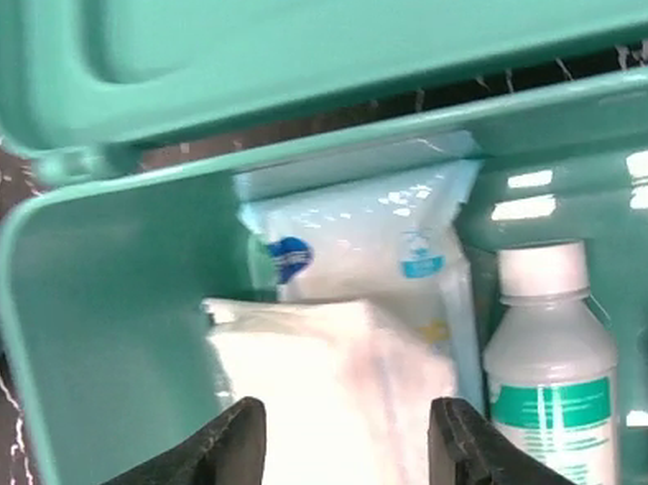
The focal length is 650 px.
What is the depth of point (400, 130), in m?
0.13
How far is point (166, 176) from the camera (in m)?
0.14
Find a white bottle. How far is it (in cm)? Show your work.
Position in the image: (550, 359)
Edge pixels: (487, 374), (614, 371)
Span in pixels = √((614 - 487)² + (374 - 371)²) = 127 px
True span ≈ 4.1 cm
Distance from the camera = focal length × true span / span in pixels = 650 × 4.1 / 127 = 21.0 cm
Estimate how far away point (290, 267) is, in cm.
22.0
